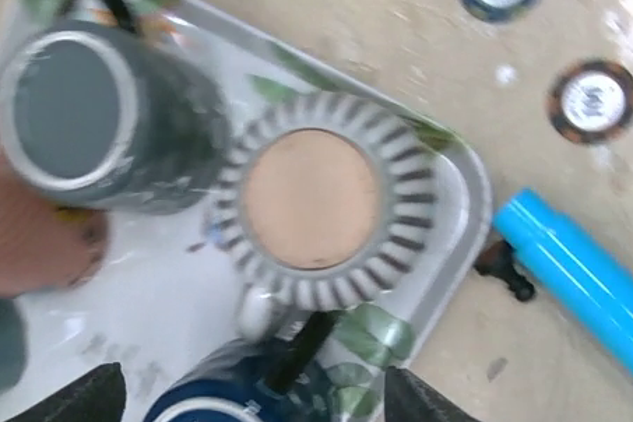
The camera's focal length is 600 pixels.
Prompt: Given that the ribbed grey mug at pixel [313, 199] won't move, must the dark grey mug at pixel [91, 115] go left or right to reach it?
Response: right

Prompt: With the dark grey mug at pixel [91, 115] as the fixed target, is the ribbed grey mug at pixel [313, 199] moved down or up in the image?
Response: up

